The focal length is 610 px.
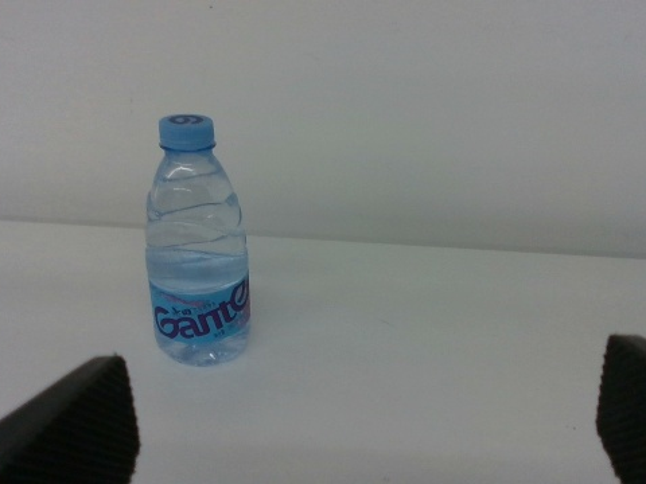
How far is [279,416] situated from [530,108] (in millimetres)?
390

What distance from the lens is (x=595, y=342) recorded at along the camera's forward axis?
0.477 metres

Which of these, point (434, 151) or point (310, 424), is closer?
point (310, 424)

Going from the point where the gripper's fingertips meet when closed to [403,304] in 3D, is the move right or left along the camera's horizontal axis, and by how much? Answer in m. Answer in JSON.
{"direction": "right", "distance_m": 0.058}

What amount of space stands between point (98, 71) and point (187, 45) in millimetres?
93

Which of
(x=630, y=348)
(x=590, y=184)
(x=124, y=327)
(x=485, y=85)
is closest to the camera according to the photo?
(x=630, y=348)

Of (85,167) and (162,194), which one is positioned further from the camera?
(85,167)

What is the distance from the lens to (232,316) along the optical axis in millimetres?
425

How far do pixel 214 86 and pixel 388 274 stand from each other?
0.249 meters

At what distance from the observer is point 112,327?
0.466m

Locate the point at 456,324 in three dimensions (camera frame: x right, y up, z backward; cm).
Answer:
(10.9, -6.7, -49.3)

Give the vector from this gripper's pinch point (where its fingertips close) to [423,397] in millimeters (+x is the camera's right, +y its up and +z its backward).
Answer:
(58, -73, -292)

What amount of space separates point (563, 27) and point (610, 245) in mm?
239

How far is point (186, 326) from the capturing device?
1.354 feet

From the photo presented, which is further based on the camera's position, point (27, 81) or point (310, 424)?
point (27, 81)

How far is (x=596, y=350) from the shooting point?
18.41 inches

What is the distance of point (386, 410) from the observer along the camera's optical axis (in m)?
0.398

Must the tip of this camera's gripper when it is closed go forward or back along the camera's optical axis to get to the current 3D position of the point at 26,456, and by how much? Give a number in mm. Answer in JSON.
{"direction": "back", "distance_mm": 28}

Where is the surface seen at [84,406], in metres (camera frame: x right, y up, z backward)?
(-0.041, -0.028, -0.105)

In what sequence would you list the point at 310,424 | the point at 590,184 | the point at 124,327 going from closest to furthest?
the point at 310,424 < the point at 124,327 < the point at 590,184

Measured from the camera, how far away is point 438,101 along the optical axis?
0.592 metres

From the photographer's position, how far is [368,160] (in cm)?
62.3

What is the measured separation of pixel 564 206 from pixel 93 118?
0.492 metres

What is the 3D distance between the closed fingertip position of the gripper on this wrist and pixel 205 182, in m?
0.292

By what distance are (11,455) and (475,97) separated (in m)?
0.562

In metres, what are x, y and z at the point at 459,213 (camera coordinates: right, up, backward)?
(0.145, 0.031, -0.644)

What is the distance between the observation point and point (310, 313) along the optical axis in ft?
1.627
